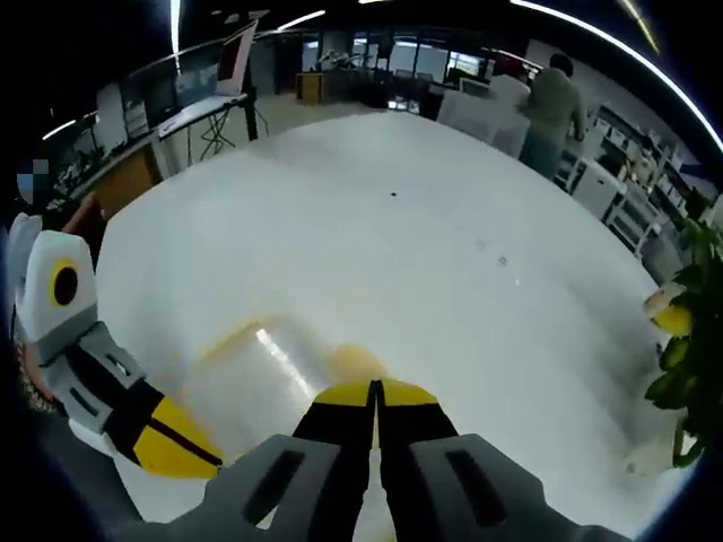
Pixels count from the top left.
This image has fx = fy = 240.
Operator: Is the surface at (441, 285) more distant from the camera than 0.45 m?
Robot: No.
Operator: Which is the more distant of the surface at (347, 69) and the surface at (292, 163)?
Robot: surface at (347, 69)
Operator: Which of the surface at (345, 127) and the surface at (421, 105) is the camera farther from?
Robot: surface at (421, 105)
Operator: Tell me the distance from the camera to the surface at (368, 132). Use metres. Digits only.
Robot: 0.623
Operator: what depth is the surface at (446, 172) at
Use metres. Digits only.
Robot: 0.487
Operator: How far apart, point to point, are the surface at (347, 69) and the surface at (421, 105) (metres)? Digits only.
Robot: 1.775
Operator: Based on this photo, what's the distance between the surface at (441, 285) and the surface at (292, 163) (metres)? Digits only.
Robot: 0.406
